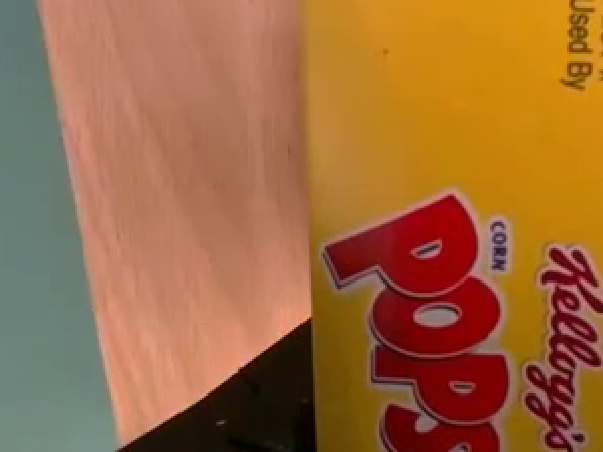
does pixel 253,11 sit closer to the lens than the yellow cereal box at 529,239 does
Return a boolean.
false

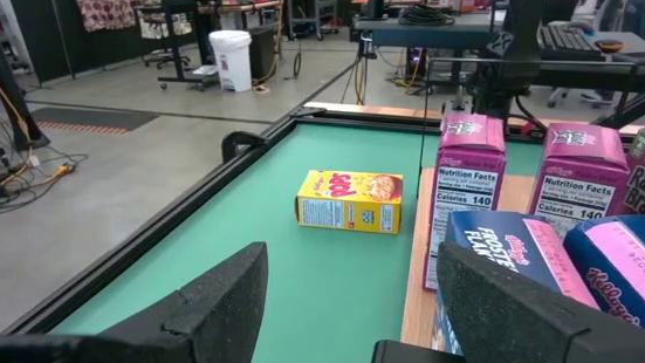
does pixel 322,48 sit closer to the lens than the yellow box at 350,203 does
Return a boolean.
false

